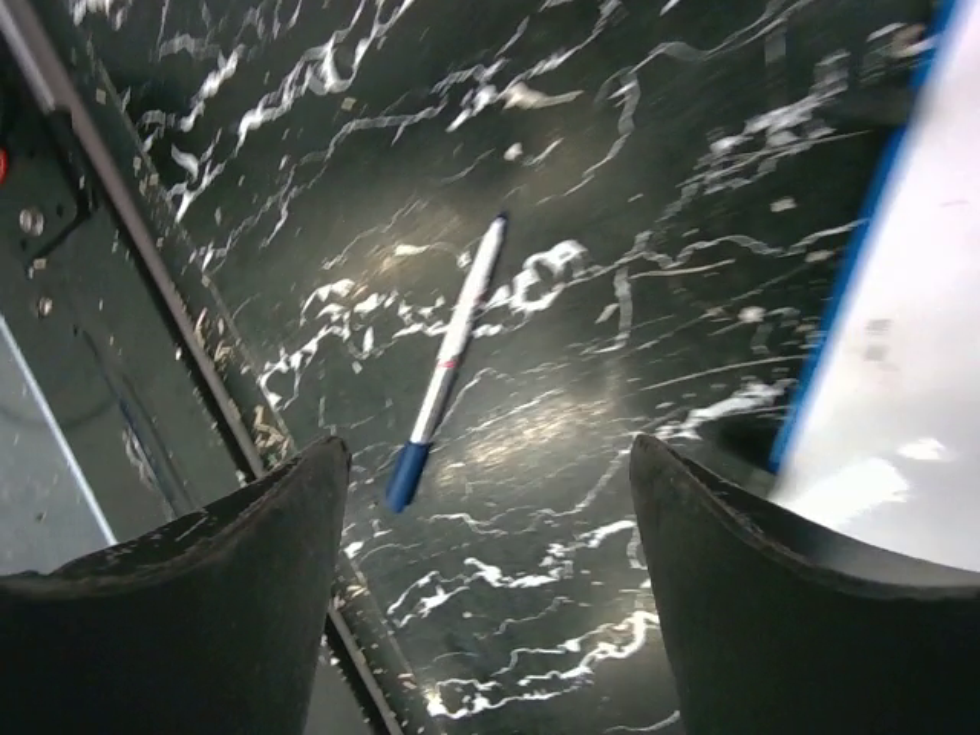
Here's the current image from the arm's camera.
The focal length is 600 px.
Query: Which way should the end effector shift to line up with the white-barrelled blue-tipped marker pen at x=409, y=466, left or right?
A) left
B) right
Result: A
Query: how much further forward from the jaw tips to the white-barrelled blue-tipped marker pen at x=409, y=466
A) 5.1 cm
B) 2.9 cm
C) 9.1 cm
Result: C
